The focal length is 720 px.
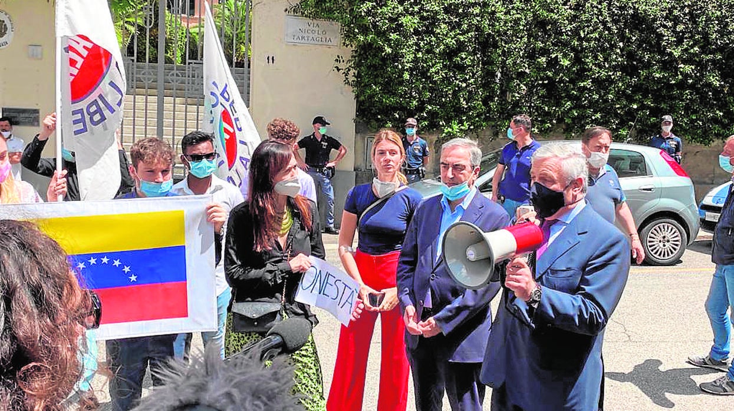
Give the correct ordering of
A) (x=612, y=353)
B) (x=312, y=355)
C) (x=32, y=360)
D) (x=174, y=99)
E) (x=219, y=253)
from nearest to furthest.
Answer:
(x=32, y=360) → (x=312, y=355) → (x=219, y=253) → (x=612, y=353) → (x=174, y=99)

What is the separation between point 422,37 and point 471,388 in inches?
416

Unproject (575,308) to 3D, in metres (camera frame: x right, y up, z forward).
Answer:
(0.84, -0.42, 2.93)

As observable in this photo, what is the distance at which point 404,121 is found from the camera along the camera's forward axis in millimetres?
13992

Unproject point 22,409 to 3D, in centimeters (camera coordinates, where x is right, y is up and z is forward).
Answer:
(-64, -38, 133)

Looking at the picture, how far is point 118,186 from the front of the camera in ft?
16.3

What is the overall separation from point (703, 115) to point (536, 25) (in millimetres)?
4032

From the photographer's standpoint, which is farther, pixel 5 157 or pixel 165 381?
pixel 5 157

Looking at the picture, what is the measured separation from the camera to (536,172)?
3.23 m

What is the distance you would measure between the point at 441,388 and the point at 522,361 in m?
1.02

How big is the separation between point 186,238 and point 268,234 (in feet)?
1.70

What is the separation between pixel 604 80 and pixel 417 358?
1189cm

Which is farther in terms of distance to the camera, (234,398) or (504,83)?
(504,83)

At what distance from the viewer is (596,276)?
3045mm

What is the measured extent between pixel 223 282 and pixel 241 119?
1836 mm

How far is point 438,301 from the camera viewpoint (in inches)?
154

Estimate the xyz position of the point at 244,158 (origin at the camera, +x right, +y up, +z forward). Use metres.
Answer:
(-0.99, 0.39, 5.87)

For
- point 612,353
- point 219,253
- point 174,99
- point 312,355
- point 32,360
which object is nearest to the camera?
point 32,360

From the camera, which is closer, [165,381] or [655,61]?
[165,381]

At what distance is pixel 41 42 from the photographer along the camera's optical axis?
13.0 metres

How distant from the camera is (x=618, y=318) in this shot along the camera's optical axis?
24.8ft

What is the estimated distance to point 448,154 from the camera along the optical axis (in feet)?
13.7

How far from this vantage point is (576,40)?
14250mm
